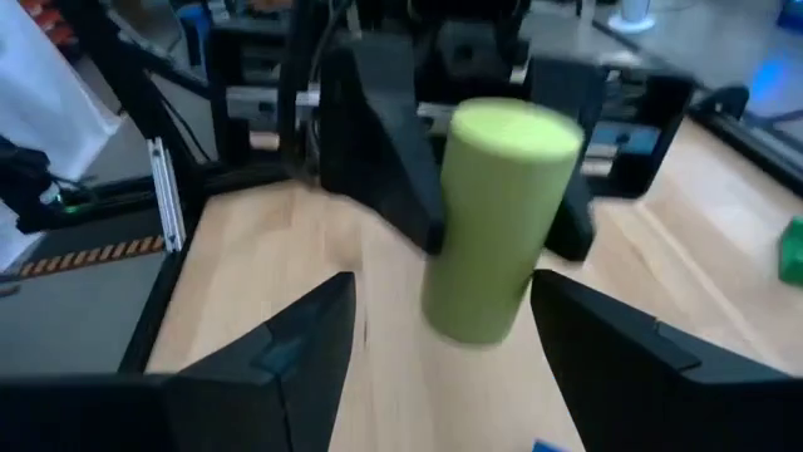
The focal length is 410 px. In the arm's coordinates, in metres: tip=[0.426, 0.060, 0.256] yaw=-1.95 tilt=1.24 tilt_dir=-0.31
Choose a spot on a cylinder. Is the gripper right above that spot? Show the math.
Cylinder: pixel (494, 220)
Going straight down, the gripper lands at: (438, 292)
Gap right in the image ≈ 0.016 m
Gap up in the image ≈ 0.001 m
Image right, in the arm's axes = (cos(yaw), sin(yaw)) = (cos(-1.95), sin(-1.95)) = (-0.370, -0.929)
Image up, in the arm's axes = (-sin(yaw), cos(yaw)) = (0.929, -0.370)
Move = gap right * image right + gap up * image up = 0.016 * (-0.370, -0.929) + 0.001 * (0.929, -0.370) = (-0.005, -0.015) m
New position = tip + move = (0.426, 0.060) + (-0.005, -0.015) = (0.421, 0.045) m
Length of the move = sqrt((-0.005)^2 + (-0.015)^2) = 0.016 m
Lined up (within 0.02 m)? 0.016 < 0.02, so yes
